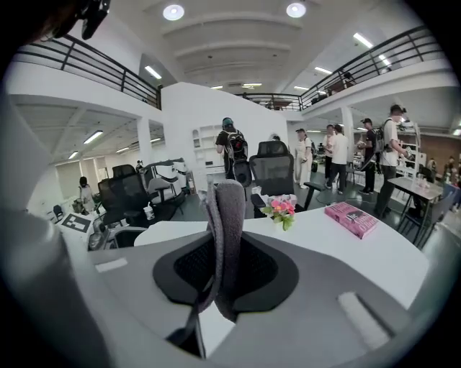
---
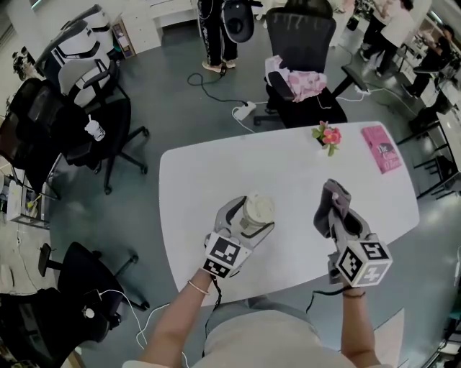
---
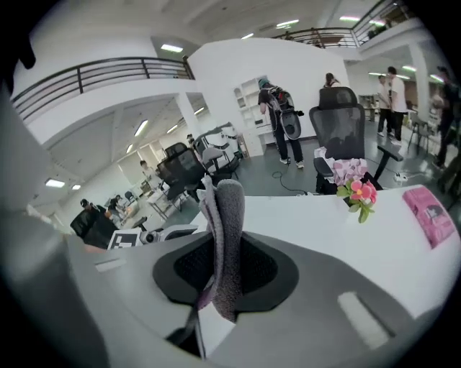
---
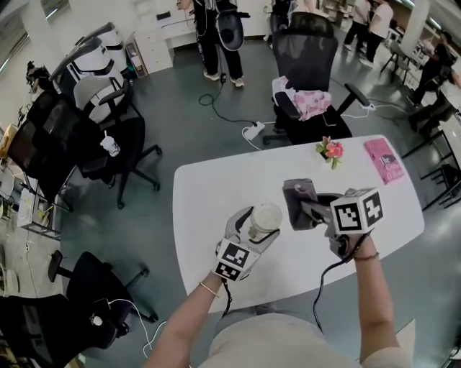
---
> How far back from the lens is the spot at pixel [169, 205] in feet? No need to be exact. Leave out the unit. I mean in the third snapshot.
7
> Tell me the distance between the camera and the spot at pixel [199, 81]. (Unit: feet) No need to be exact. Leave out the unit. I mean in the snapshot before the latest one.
9
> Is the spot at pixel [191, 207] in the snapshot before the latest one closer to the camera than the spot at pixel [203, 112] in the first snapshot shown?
Yes
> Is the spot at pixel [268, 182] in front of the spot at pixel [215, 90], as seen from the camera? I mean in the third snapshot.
Yes
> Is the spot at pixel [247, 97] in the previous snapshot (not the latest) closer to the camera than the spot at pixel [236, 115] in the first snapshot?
Yes
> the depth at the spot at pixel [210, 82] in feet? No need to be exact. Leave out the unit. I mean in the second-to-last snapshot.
8
